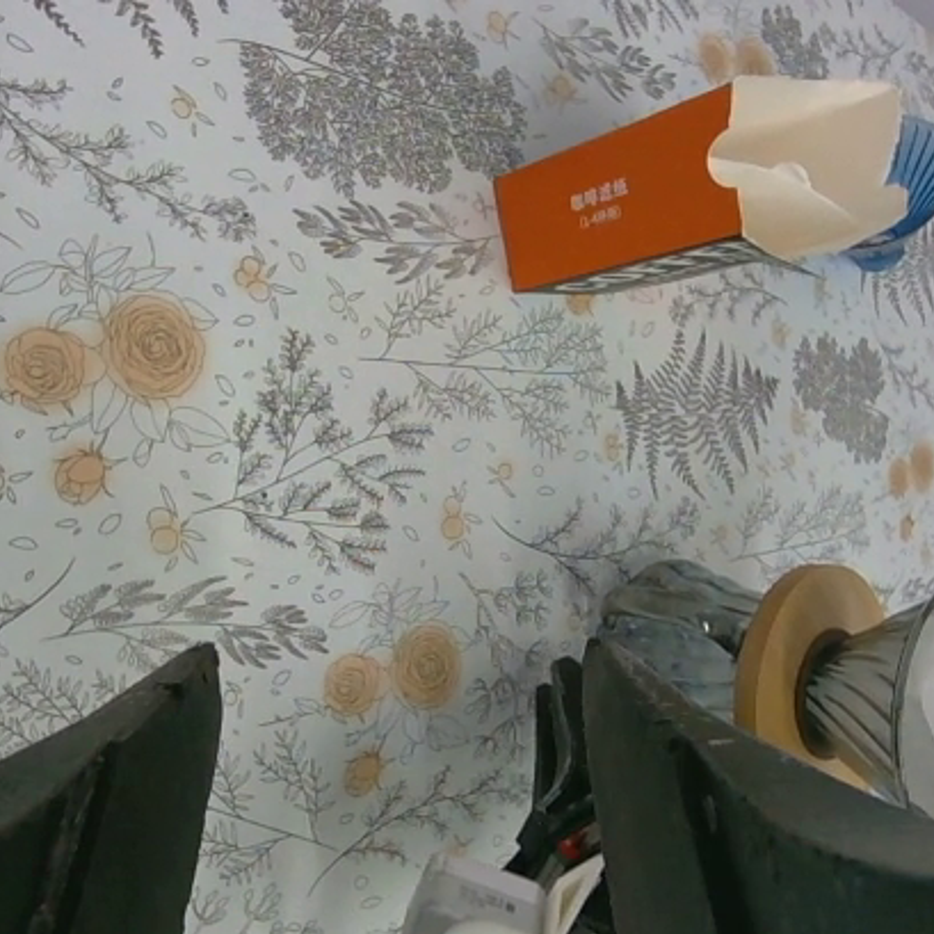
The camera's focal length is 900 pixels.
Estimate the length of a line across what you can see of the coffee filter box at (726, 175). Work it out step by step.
Physical size ~ 17.8 cm
Opposite edges: (498, 214), (892, 148)
Size in the image = sqrt((892 - 498)**2 + (214 - 148)**2) = 399 px
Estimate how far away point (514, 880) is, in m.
0.305
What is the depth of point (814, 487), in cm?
60.0
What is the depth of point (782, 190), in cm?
34.9
